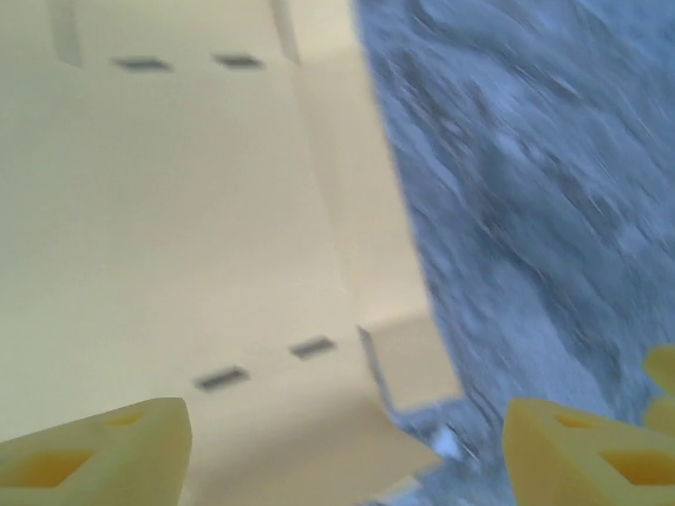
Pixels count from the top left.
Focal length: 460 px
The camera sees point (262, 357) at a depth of 0.22 m.
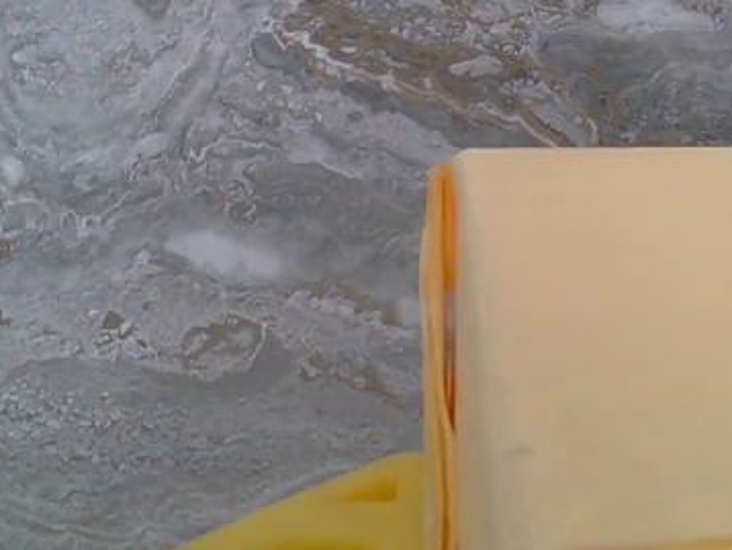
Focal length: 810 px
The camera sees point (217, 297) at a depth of 0.22 m.
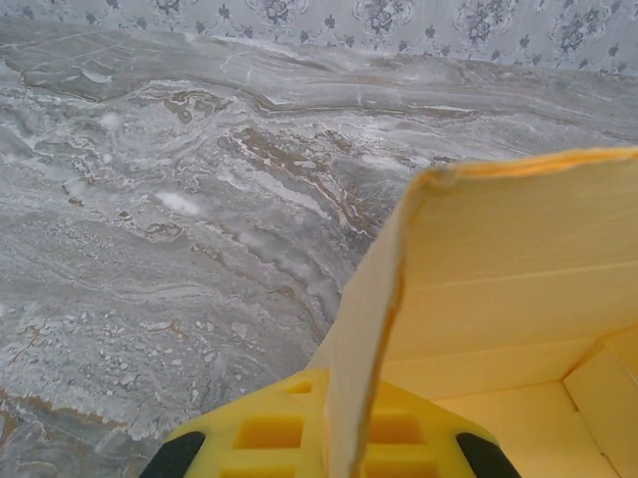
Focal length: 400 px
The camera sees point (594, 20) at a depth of 0.45 m.
